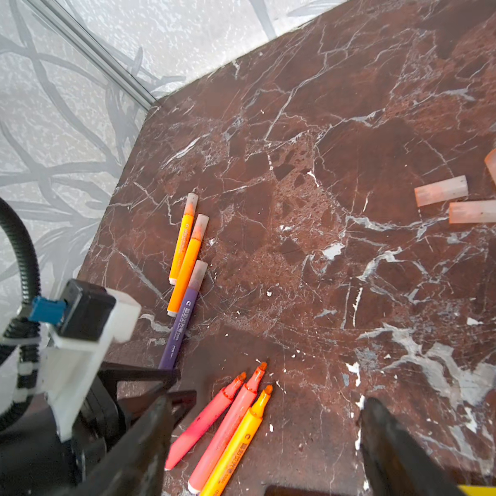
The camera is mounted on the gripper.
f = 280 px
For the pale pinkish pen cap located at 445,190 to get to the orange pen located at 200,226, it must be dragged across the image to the left.
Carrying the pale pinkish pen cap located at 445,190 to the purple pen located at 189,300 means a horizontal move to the left in the frame.
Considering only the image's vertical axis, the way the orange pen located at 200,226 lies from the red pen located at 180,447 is up.
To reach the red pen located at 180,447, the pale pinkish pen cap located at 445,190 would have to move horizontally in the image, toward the left.
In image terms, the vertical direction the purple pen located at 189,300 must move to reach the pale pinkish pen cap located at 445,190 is up.
